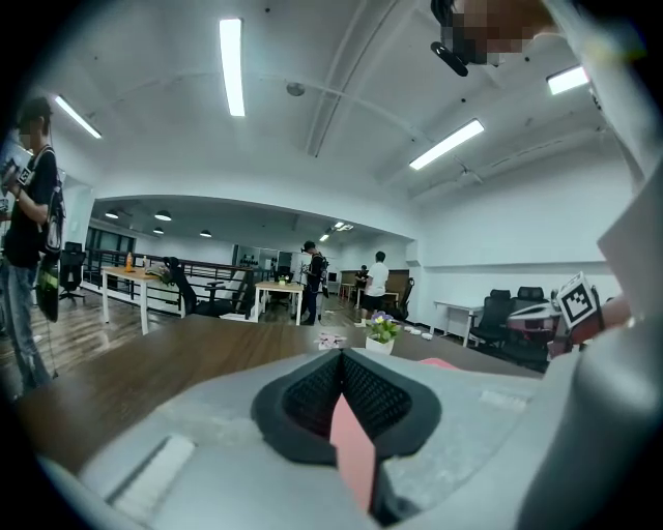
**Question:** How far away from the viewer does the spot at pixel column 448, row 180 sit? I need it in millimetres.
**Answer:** approx. 2316 millimetres

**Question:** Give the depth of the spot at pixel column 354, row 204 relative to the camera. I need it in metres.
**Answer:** approx. 2.936 metres

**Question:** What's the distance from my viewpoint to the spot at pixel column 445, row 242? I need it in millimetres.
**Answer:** approx. 2823 millimetres

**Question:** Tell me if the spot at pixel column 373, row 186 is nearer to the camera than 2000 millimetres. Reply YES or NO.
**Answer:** NO

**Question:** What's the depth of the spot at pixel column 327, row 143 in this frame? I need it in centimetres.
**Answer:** approx. 236.9 centimetres

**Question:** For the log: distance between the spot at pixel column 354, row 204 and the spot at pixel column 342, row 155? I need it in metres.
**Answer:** approx. 1.010 metres

